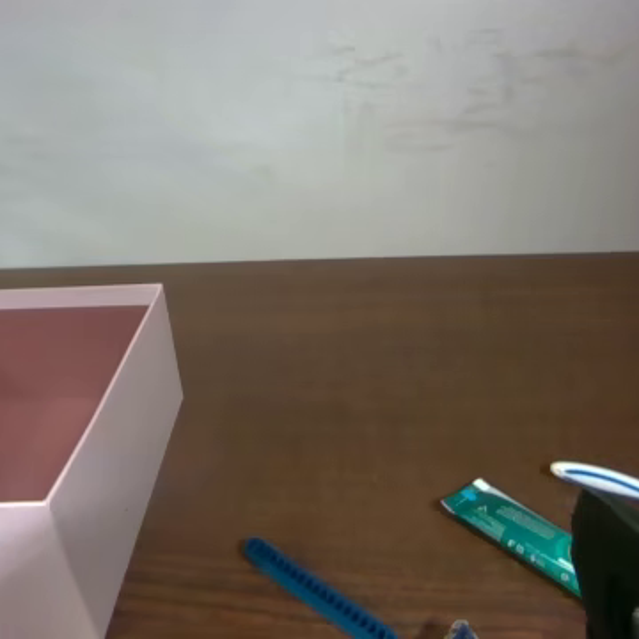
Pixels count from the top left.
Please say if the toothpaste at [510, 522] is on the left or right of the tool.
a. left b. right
b.

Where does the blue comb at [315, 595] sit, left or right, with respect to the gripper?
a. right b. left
a.

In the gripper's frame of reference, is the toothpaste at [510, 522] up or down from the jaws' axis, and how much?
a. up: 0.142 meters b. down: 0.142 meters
b.

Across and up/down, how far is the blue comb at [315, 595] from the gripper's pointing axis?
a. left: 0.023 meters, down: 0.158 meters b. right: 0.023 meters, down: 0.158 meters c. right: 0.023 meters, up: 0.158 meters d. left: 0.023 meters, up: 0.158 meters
b.

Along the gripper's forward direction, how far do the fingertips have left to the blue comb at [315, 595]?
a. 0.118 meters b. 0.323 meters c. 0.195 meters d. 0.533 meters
a.

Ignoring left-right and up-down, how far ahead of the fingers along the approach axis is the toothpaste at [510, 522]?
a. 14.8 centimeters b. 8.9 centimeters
a.

